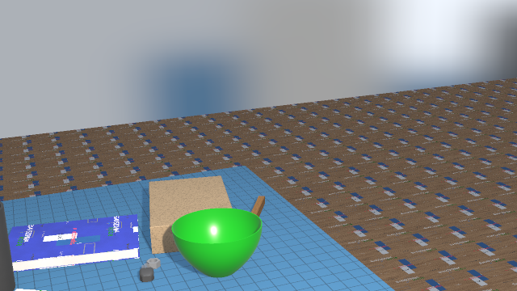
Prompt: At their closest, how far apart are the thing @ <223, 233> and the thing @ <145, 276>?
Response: 42 mm

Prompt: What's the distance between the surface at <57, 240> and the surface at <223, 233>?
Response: 242 mm

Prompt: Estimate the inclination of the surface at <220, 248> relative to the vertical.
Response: 7 deg

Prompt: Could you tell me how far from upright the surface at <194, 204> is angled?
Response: 90 deg

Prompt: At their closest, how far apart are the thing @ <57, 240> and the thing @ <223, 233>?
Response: 72 mm

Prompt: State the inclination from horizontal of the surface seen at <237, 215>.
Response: 82 deg

